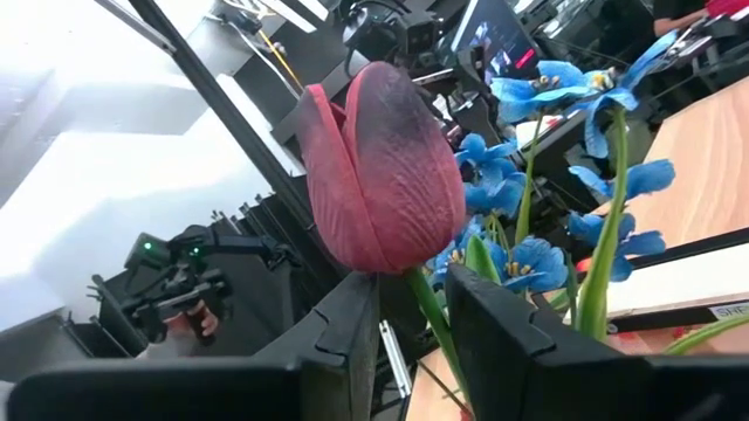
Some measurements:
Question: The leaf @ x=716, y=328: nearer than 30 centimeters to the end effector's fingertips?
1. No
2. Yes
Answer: 2

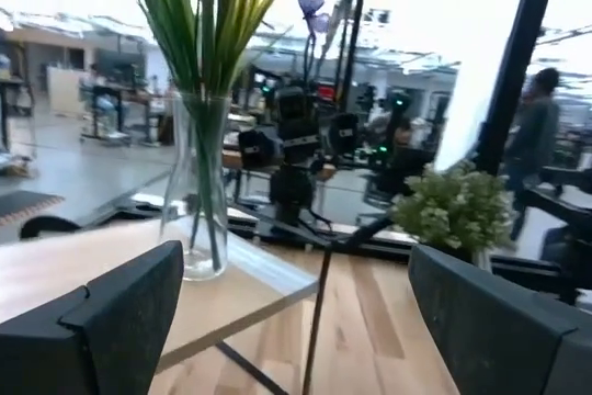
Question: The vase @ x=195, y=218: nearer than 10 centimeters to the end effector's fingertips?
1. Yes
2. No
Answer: 2

